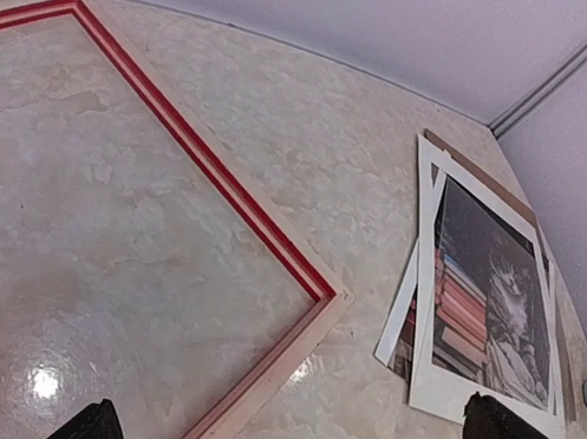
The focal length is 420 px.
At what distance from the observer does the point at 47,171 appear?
0.906ft

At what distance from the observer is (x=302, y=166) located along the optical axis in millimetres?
427

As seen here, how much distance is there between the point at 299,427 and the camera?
27.6 centimetres

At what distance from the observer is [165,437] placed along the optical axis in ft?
0.75

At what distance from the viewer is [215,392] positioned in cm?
26.0

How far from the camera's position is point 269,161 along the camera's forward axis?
0.41 metres

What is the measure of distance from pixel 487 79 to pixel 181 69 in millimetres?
609

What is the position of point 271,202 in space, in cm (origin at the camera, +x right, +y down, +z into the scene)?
(-2.0, -1.5, 36.4)

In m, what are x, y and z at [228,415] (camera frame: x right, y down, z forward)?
(-0.040, 0.122, 0.238)

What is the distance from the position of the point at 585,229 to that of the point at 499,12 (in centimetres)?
45.0

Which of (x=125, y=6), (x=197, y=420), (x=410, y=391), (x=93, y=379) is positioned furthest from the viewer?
(x=125, y=6)

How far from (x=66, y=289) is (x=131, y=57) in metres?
0.24

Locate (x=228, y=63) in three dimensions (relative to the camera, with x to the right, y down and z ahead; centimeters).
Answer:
(-7.5, -18.2, 45.8)

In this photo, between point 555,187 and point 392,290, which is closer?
point 392,290

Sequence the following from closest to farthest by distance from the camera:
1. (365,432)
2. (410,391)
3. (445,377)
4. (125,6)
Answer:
1. (365,432)
2. (410,391)
3. (445,377)
4. (125,6)

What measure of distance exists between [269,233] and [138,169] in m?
0.12

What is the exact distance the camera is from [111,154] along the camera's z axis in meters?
0.32

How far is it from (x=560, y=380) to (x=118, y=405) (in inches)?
22.03

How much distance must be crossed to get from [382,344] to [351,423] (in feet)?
0.27

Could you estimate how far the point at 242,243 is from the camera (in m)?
0.34

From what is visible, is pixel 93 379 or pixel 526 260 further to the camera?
pixel 526 260

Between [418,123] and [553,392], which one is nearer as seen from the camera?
[553,392]

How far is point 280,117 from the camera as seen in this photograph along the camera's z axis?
45.2 centimetres
